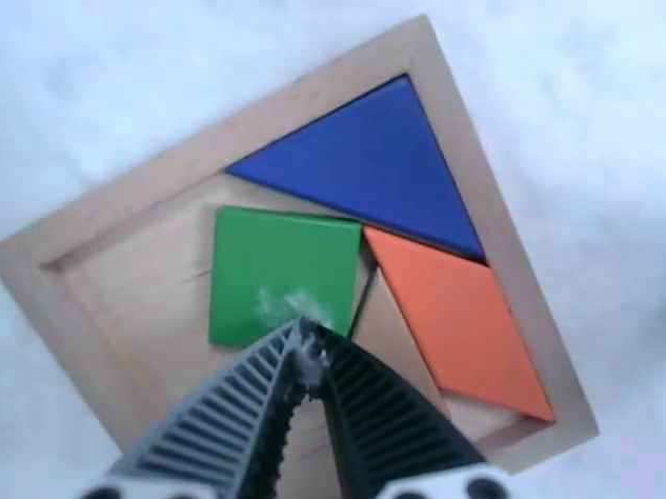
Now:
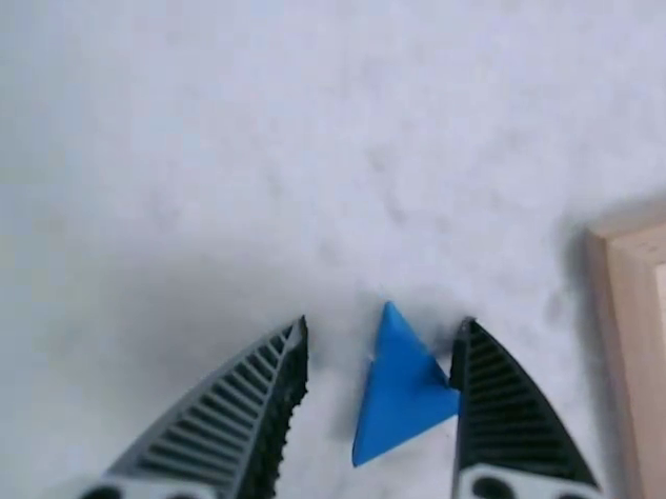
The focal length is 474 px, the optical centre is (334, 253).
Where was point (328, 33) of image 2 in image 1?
out of view
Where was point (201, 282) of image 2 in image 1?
out of view
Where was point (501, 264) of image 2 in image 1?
out of view
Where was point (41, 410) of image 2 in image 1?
out of view
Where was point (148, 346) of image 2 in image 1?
out of view
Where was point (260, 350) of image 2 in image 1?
on the gripper
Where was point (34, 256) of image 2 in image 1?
out of view
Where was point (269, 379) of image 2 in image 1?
on the gripper
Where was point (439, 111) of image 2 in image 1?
out of view
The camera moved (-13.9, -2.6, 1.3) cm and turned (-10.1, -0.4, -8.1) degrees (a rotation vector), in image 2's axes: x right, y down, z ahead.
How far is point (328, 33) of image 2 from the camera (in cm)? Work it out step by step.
Match in image 1: out of view, so can't triangulate
Depth by eye: about 9.3 cm
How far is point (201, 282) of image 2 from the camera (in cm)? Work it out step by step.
Match in image 1: out of view, so can't triangulate
Depth by eye: about 11.4 cm
